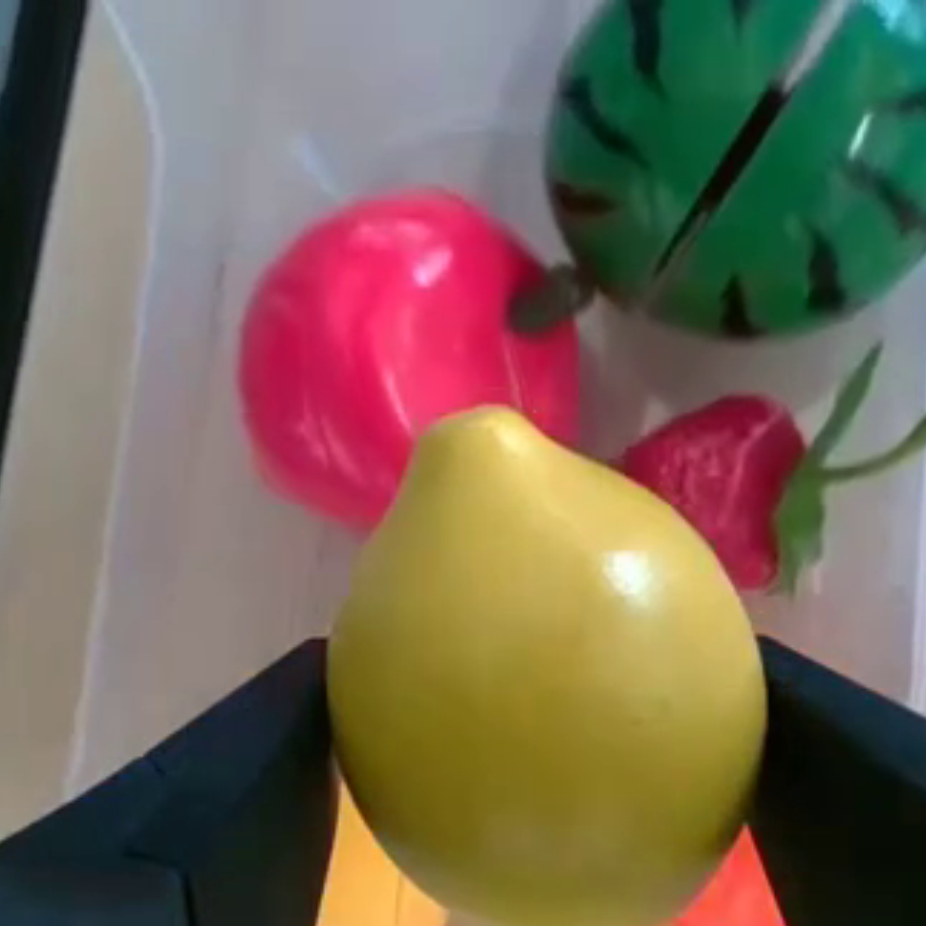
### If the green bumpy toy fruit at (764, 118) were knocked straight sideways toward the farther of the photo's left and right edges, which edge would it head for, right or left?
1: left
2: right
1

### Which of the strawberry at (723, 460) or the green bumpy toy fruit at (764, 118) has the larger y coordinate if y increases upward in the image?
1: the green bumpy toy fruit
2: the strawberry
1

